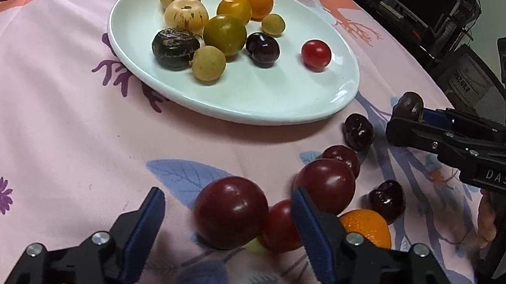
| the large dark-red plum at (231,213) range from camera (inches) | 4 |
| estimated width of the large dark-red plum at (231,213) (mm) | 39 |
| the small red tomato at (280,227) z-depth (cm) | 12 |
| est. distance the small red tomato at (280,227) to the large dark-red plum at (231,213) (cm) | 3 |
